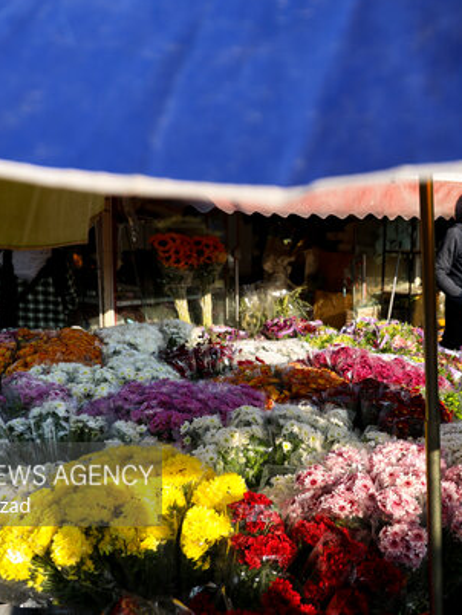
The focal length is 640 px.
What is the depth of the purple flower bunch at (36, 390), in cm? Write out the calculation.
Endpoints: (6, 402), (69, 390)
True size: about 29.5 cm
Size in the image = sqrt((69 - 6)^2 + (402 - 390)^2) = 64 px
Distance from the camera = focal length * true size / size in the image = 640 * 29.5 / 64 = 295.0 cm
